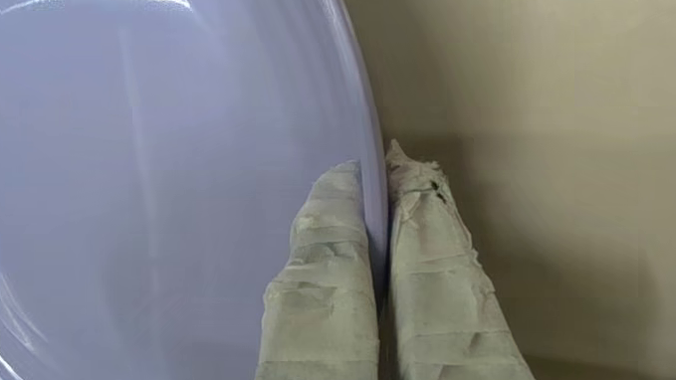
<question>I want the one farther from the camera, the spot at pixel column 322, row 123 or the spot at pixel column 52, row 281.</question>
<answer>the spot at pixel column 52, row 281</answer>
<question>Estimate how far from the lens the spot at pixel column 155, row 368 is.</question>
<answer>18.9 centimetres</answer>
<question>Find the depth of the spot at pixel column 543, row 85.</question>
<answer>13.7 centimetres</answer>
<question>The spot at pixel column 172, row 274 is further than the spot at pixel column 312, row 53 by how much?</question>
<answer>3.8 centimetres</answer>
<question>Estimate how far from the lens the spot at pixel column 41, row 120 is.</question>
<answer>18.7 centimetres</answer>
<question>Please compute the straight-line distance between the spot at pixel column 312, row 53 and the spot at pixel column 322, row 123.</question>
<answer>1.6 centimetres</answer>
<question>How far is the spot at pixel column 155, row 368 located from the spot at pixel column 172, row 274?</question>
<answer>3.2 centimetres</answer>
